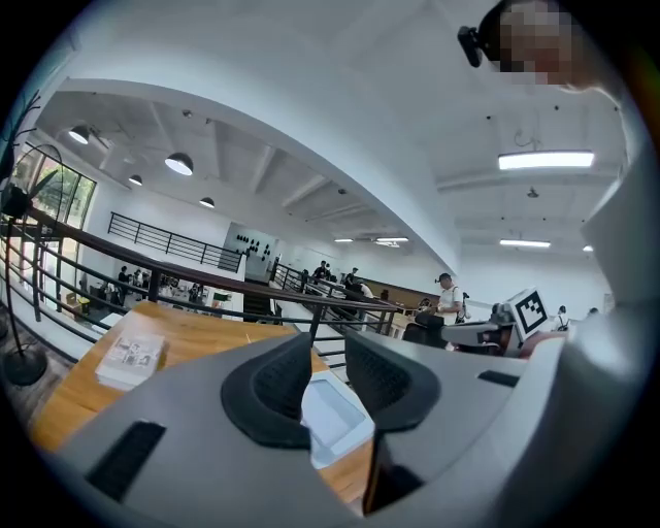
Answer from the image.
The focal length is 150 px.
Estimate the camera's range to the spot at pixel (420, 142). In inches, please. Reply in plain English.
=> The spot at pixel (420, 142) is at a depth of 77.0 inches.
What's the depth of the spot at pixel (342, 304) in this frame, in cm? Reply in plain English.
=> From where the picture was taken, the spot at pixel (342, 304) is about 149.0 centimetres away.
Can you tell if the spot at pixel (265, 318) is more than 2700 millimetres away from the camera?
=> No.
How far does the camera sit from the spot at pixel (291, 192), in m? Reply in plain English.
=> The spot at pixel (291, 192) is at a depth of 5.226 metres.
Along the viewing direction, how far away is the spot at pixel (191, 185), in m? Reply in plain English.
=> Along the camera's viewing axis, the spot at pixel (191, 185) is 4.281 metres out.
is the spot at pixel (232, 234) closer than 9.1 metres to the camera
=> Yes.
